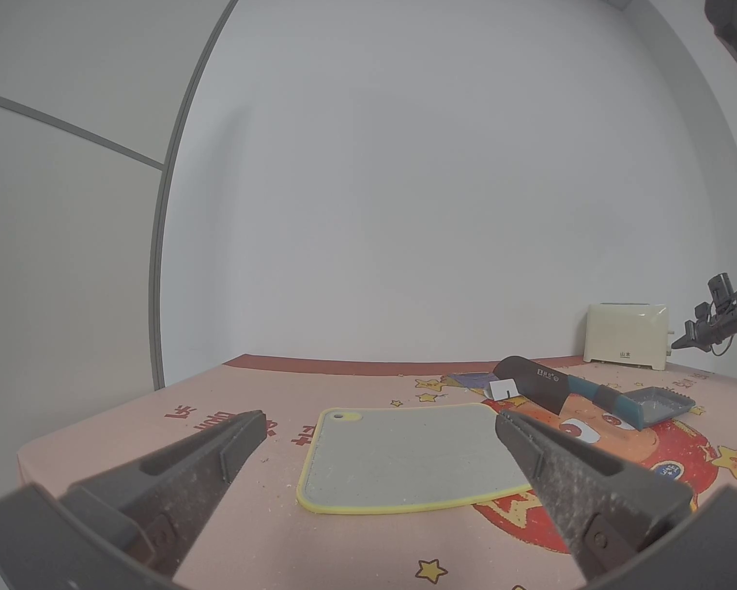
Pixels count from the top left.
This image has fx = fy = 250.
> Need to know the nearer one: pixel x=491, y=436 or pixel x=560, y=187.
pixel x=491, y=436
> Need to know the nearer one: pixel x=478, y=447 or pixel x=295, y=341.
pixel x=478, y=447
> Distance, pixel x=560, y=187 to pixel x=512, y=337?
49.2 cm
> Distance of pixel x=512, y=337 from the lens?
62.5 cm
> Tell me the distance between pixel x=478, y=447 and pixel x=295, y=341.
52.8 cm
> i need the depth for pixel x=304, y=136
67.0 cm
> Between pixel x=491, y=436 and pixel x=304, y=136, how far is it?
83.9 cm
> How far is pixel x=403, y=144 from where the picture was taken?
65.2 cm
